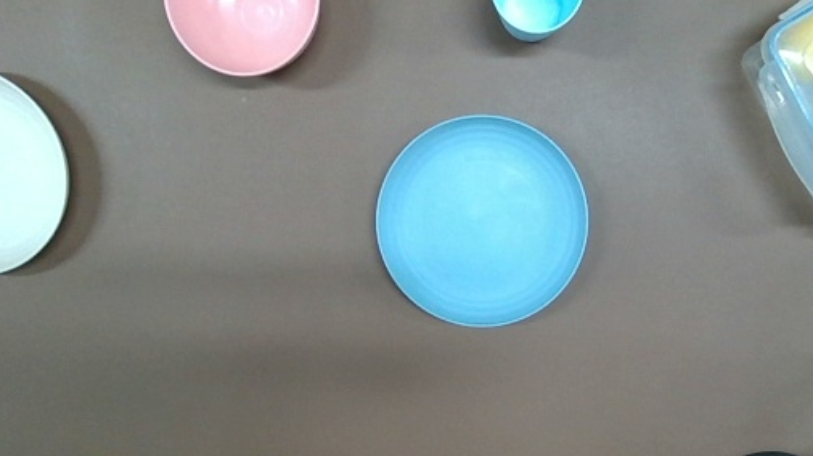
How far is the blue plate located at [482, 206] from where the picture was taken? No need to be exact. 60 centimetres.
What's the minimum gripper opening that fits around the blue plate located at [482, 206]? No need to be exact. 20 centimetres.
